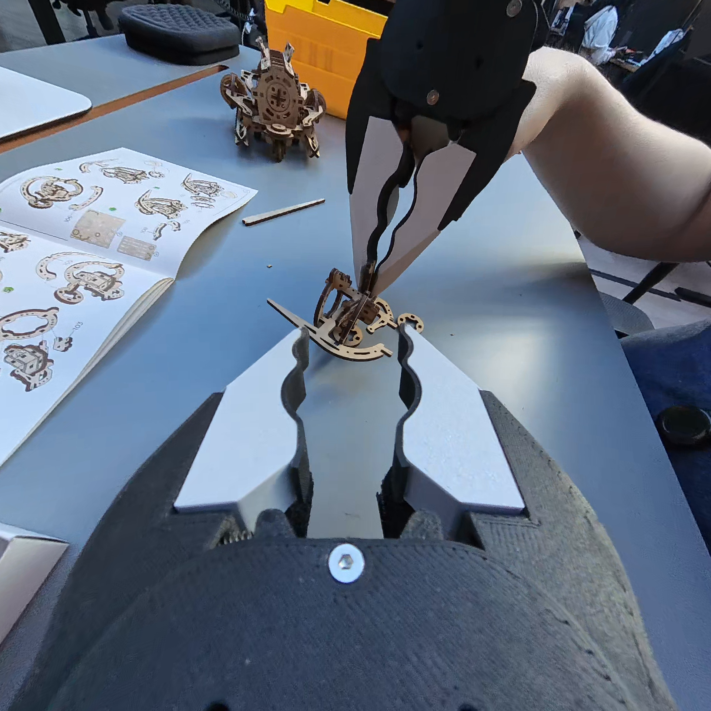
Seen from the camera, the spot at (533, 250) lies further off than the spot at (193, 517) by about 0.293 m.
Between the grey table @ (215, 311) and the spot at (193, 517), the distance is 0.172 m.
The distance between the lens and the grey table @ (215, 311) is 0.208 m.
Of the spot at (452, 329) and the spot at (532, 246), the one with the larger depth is the spot at (532, 246).
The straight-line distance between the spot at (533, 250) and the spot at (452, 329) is 0.198 m.
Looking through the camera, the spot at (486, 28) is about 0.137 m away.
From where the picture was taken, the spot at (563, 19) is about 3.520 m away.
